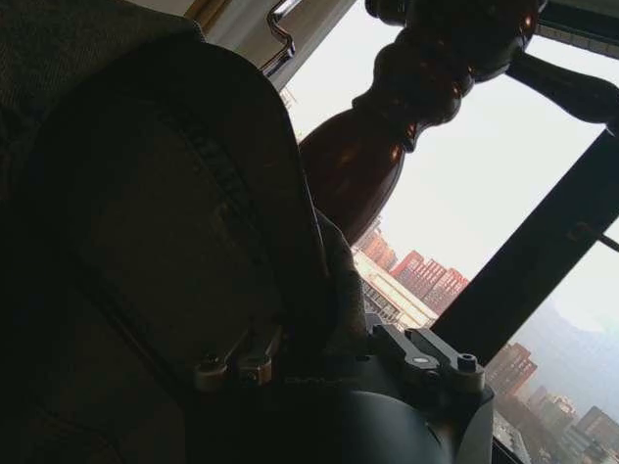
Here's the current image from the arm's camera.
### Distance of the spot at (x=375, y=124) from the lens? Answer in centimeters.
26.7 cm

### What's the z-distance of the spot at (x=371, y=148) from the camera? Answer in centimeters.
26.5 cm

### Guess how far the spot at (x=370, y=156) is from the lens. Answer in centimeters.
26.5 cm

